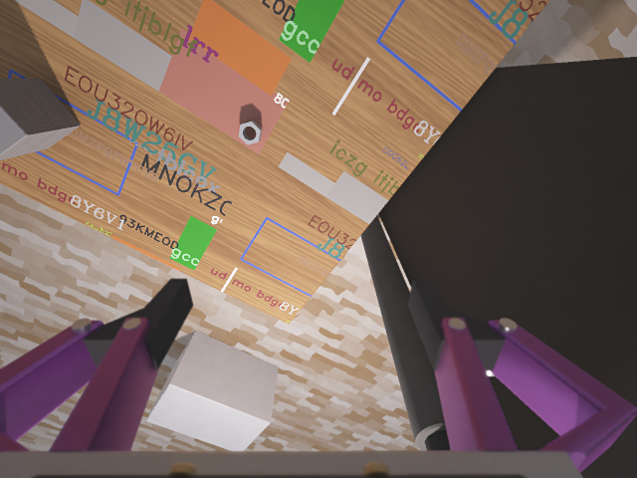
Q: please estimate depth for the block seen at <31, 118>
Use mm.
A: 251 mm
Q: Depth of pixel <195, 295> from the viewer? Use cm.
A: 153.2 cm
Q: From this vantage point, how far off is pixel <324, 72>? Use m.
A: 0.274 m
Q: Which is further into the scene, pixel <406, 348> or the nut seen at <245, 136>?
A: pixel <406, 348>
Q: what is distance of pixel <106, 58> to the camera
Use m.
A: 0.270 m
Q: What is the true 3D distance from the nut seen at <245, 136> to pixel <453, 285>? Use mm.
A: 583 mm
